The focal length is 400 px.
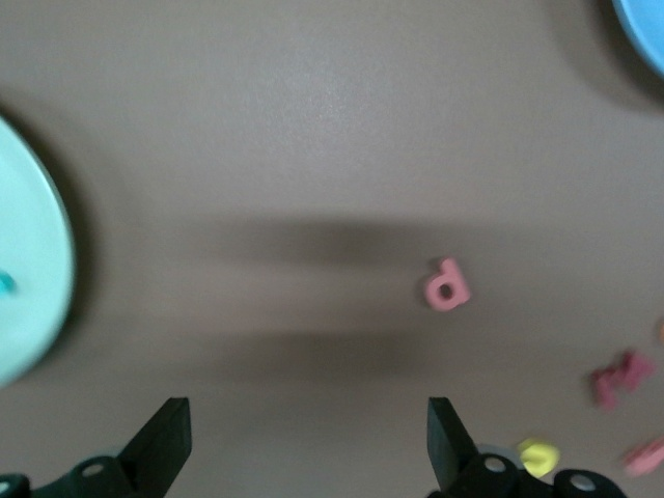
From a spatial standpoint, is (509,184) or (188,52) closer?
(188,52)

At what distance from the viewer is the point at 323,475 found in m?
0.298

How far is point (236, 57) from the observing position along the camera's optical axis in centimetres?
23.6

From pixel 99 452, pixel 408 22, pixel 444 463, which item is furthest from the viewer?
pixel 99 452

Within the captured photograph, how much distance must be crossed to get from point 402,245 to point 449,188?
4.7cm

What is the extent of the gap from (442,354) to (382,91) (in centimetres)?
17.8

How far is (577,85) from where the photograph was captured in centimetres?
24.3

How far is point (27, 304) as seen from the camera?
0.836 ft

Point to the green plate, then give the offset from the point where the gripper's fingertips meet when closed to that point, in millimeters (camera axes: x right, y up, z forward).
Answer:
[32, 310], offset (-182, 26, 89)

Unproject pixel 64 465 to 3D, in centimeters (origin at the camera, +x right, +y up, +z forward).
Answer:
(-19.7, -15.5, 29.1)

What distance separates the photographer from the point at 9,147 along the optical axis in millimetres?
230

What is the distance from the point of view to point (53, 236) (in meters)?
0.242

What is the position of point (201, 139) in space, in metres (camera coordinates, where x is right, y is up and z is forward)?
(-0.082, 0.070, 0.245)

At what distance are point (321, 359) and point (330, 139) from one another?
147mm

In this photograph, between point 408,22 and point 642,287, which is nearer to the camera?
point 408,22

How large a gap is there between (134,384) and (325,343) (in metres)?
0.137

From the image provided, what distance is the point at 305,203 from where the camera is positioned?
0.255 metres

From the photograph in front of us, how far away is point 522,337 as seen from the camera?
0.911 ft
